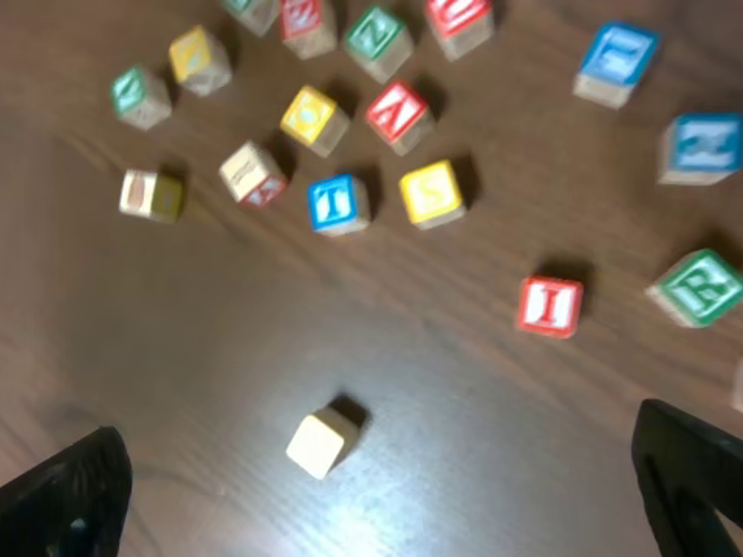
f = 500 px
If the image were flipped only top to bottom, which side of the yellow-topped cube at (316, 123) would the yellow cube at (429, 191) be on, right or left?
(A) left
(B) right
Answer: (B) right
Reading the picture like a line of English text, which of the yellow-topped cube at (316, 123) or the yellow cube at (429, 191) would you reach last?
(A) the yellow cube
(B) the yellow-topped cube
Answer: (A) the yellow cube
